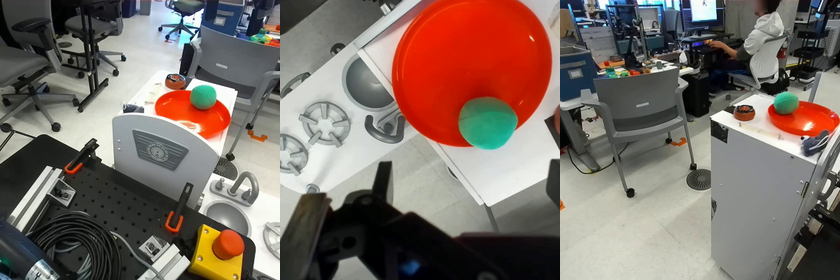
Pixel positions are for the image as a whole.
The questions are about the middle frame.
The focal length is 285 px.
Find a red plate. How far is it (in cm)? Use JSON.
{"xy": [471, 51], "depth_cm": 33.0}
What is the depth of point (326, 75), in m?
0.74
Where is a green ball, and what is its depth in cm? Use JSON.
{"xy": [487, 123], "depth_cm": 31.8}
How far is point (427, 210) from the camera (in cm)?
153.6
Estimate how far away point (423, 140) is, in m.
1.33
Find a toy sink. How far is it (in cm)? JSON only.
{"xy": [367, 83], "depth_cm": 77.5}
